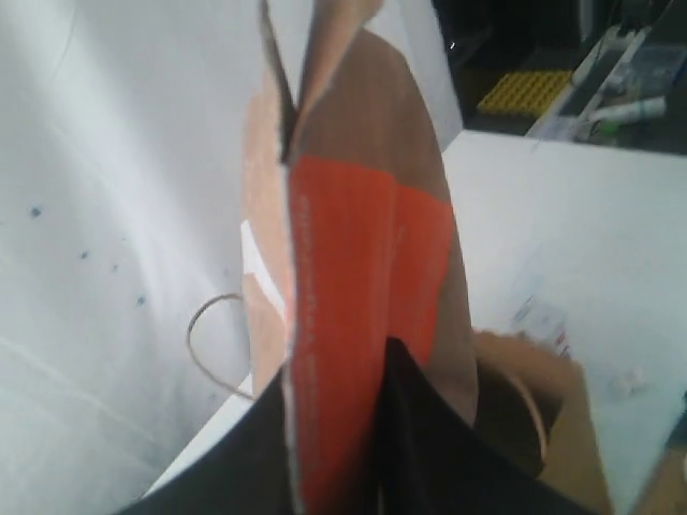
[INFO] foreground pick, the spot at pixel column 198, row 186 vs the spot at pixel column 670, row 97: The spot at pixel column 198, row 186
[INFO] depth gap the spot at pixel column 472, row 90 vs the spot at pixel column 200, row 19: 183.5 cm
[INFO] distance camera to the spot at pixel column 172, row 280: 72.5 cm
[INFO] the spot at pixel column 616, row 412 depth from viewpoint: 54.8 cm
